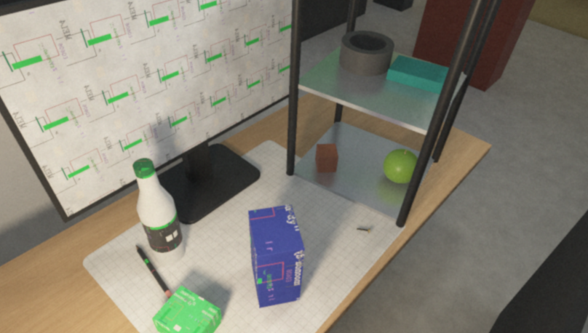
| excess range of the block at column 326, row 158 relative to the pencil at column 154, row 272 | 7.0 inches |
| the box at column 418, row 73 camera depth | 29.8 inches |
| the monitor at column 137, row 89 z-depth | 25.2 inches |
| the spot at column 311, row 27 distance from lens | 109.1 inches |
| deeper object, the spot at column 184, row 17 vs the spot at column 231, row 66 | The spot at column 231, row 66 |
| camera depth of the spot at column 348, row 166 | 36.9 inches |
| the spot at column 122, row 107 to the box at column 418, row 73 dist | 21.3 inches |
